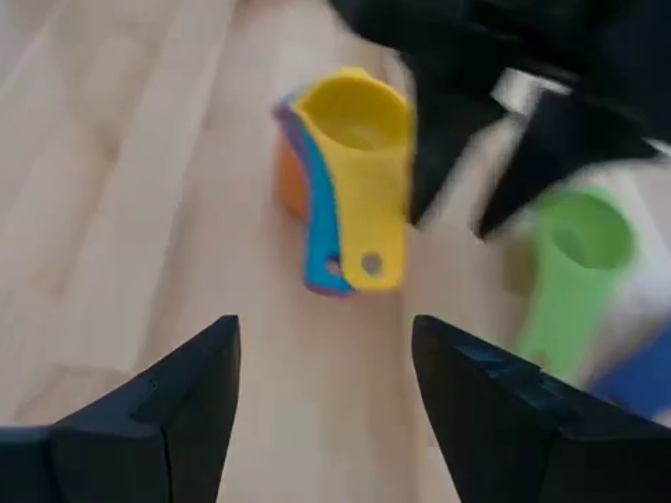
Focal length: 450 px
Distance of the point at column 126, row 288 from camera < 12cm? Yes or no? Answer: No
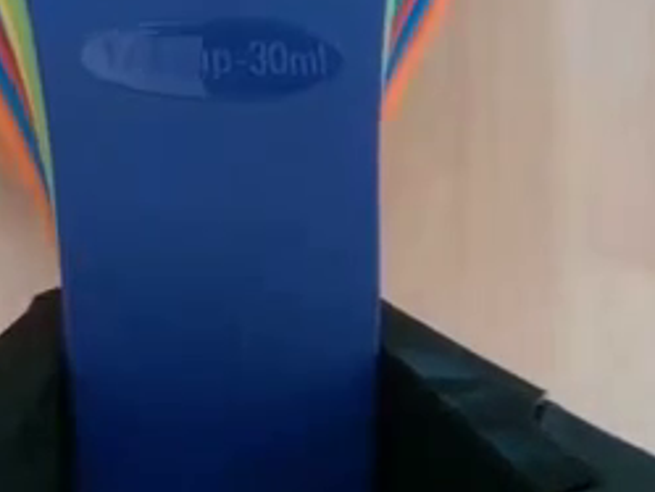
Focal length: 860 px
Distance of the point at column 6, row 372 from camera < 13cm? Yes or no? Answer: Yes
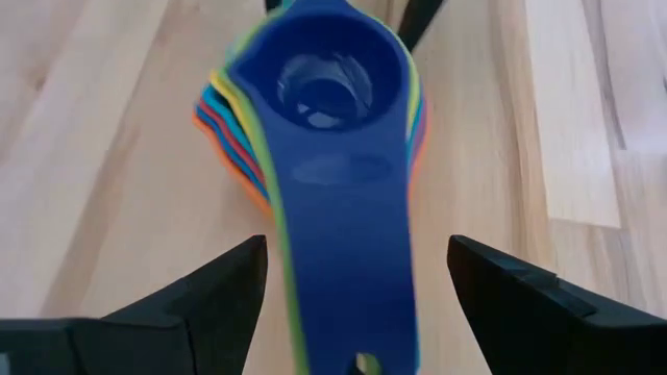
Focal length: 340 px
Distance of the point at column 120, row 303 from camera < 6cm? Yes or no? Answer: No
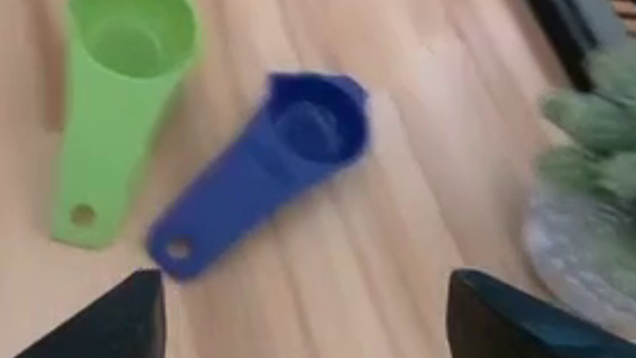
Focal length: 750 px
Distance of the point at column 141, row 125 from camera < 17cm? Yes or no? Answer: No
